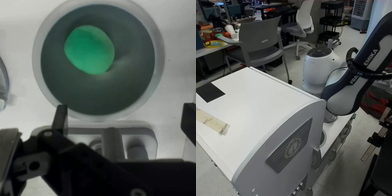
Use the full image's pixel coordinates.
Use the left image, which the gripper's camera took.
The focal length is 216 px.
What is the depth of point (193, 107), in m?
0.15
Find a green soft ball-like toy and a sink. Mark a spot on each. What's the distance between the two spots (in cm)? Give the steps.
Green soft ball-like toy: at (90, 49), depth: about 27.0 cm
Sink: at (129, 93), depth: about 28.3 cm
Gap across the image: about 7.5 cm
Depth gap = 28.3 - 27.0 = 1.3 cm
Total distance = sqrt(gap across the image^2 + depth gap^2) = sqrt(7.5^2 + 1.3^2) = 7.6 cm
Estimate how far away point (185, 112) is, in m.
0.16
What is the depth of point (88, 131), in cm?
30.0
